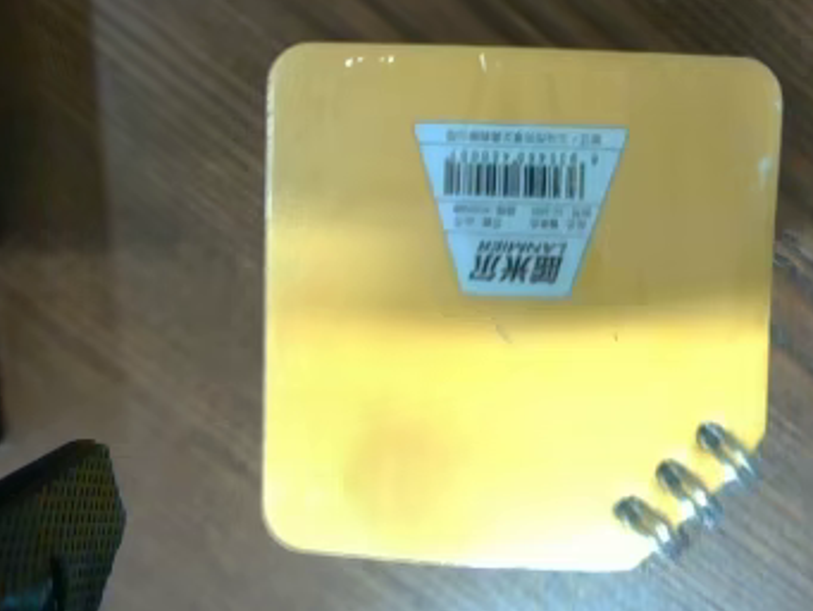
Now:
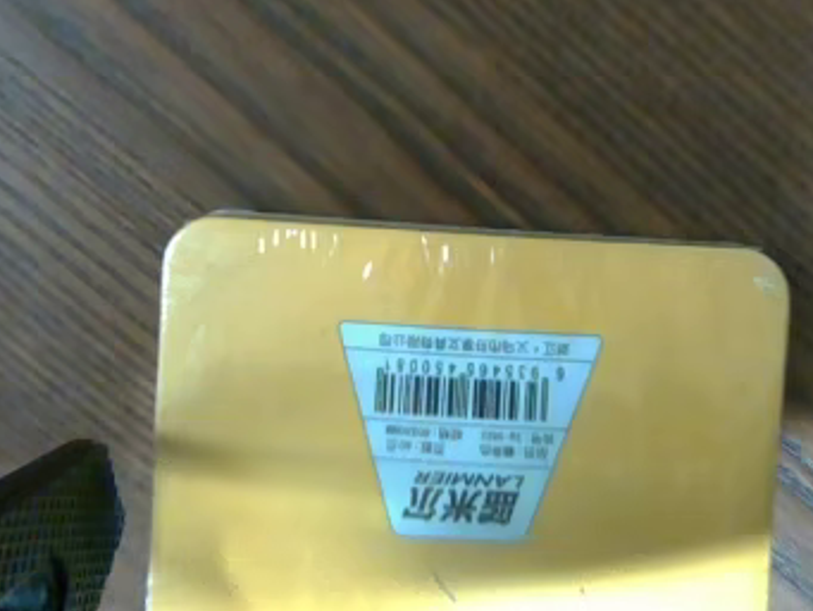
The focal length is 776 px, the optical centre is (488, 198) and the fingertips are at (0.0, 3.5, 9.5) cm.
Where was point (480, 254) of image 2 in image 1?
[526, 64]
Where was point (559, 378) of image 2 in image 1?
[593, 163]
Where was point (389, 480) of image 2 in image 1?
[457, 249]
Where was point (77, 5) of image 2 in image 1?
out of view
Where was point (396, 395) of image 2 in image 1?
[462, 180]
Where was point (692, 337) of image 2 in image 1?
[701, 129]
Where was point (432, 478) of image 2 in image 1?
[492, 247]
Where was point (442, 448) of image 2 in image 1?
[499, 223]
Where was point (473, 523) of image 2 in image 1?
[526, 283]
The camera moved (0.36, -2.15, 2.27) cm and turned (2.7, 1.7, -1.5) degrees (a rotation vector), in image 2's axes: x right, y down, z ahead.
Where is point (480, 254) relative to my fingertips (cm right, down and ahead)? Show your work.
In image 1: (526, 64)
Lens distortion: small
Without the rotation = (526, 64) rotated by (-2.7, -1.7, 1.5) degrees = (506, 102)
Disparity in y = 102 - 254 = -152 px
Pixels from centre = 102 - 198 = -96 px
Depth = (focal length × move down - pixels from centre × move ahead) / disparity = (776 × (-2.15) - (-96) × 2.27) / (-152) = (-1668.4 - (-217.92)) / (-152) = -1450.48 / (-152) = 9.5 cm
Right of the camera = (x - centre x) × depth / focal length = (480 - 488) × 9.5 / 776 = -0.1 cm
Down from the camera = (y - centre y) × depth / focal length = (254 - 198) × 9.5 / 776 = 0.7 cm
From the fingertips = (right, down, depth) - fingertips = (-0.1, 0.7, 9.5) - (0.0, 3.5, 9.5) = (-0.1, -2.8, 0.0) cm
If I closed now, would that point be between the fingertips? no
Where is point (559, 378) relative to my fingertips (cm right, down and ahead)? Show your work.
In image 1: (593, 163)
Lens distortion: small
Without the rotation = (593, 163) rotated by (-2.7, -1.7, 1.5) degrees = (570, 202)
Disparity in y = 202 - 378 = -176 px
Pixels from centre = 202 - 198 = 4 px
Depth = (focal length × move down - pixels from centre × move ahead) / disparity = (776 × (-2.15) - 4 × 2.27) / (-176) = (-1668.4 - 9.08) / (-176) = -1677.48 / (-176) = 9.5 cm
Right of the camera = (x - centre x) × depth / focal length = (559 - 488) × 9.5 / 776 = 0.9 cm
Down from the camera = (y - centre y) × depth / focal length = (378 - 198) × 9.5 / 776 = 2.2 cm
From the fingertips = (right, down, depth) - fingertips = (0.9, 2.2, 9.5) - (0.0, 3.5, 9.5) = (0.9, -1.3, 0.0) cm
If I closed now, would that point be between the fingertips? maybe
